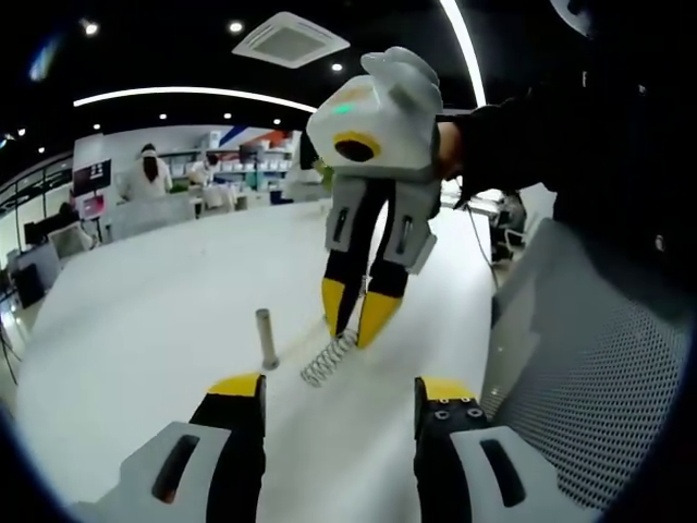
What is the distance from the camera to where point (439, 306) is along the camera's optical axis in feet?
0.993

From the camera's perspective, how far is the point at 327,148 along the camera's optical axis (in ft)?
0.426

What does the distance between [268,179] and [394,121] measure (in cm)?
479.6

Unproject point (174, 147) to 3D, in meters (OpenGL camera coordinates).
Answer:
(-3.347, 2.384, -3.116)

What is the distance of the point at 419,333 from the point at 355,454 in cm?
15.9

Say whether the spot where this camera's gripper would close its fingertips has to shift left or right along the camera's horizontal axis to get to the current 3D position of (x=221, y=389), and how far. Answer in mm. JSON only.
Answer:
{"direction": "left", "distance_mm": 58}

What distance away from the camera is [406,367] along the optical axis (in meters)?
0.198

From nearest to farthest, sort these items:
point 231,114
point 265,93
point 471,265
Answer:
point 471,265 < point 265,93 < point 231,114

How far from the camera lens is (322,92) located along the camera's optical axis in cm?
337.8

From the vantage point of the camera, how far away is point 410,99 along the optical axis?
9.8 centimetres

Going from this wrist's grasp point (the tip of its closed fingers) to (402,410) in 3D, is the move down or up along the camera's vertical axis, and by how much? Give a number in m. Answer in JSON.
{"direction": "down", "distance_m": 0.051}

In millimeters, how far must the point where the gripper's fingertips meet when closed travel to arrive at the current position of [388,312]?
54

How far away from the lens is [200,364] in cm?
17.8

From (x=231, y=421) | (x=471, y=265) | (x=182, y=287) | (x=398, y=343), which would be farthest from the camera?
(x=471, y=265)

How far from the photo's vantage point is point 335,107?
0.336 ft

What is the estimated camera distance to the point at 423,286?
36.5cm

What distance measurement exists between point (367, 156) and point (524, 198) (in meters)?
4.321

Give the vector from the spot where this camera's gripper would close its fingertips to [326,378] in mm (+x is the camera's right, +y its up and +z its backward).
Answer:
(-21, -35, -68)

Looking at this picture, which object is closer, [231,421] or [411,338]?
[231,421]

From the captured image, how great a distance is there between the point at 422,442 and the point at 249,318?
0.798ft

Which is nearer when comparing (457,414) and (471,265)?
(457,414)

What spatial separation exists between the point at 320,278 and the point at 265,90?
4.543 metres

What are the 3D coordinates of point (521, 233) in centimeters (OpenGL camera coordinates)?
(260.0, 53.5, -269.0)

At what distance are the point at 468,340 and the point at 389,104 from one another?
0.809ft

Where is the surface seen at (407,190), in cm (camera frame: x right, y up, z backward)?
(4.3, 5.5, -14.9)

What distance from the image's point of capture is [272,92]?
3.222 m

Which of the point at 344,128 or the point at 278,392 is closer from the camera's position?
the point at 344,128
